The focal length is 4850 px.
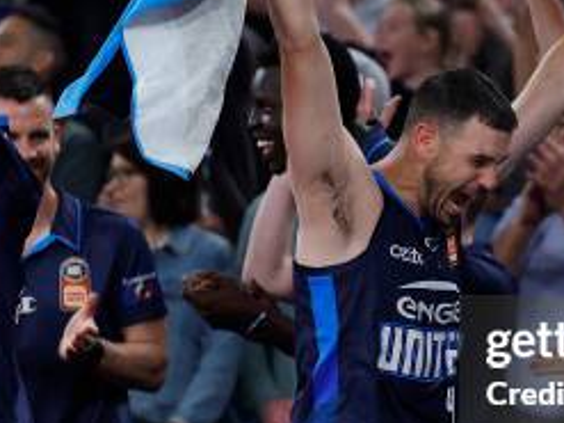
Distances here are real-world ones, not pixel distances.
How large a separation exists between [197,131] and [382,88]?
5190mm

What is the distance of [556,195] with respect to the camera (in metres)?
16.7

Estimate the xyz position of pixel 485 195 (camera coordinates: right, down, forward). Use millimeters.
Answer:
(587, -46, 14001)

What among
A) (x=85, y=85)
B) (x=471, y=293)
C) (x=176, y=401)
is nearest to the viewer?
(x=85, y=85)

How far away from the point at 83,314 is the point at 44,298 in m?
1.01

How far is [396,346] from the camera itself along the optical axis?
523 inches

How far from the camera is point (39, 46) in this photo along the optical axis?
20314 mm

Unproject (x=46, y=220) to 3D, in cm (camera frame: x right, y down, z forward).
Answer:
(-79, 3, 1622)

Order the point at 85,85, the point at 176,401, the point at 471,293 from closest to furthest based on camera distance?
the point at 85,85
the point at 471,293
the point at 176,401

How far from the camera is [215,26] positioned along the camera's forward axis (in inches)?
500

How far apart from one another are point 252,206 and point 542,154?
2.39m

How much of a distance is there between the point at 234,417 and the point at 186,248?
82 centimetres

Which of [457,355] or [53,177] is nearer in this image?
[457,355]

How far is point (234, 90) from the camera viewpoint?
20.3 m

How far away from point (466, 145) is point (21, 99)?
110 inches

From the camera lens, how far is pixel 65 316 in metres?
15.9

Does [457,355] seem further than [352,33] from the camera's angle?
No

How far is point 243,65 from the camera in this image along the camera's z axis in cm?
2053

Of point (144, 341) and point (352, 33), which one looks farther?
point (352, 33)

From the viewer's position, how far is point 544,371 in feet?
55.2

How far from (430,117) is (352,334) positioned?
0.69m

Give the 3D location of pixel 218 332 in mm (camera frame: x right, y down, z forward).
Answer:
(-249, 470, 18850)

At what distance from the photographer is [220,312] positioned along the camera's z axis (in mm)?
15482
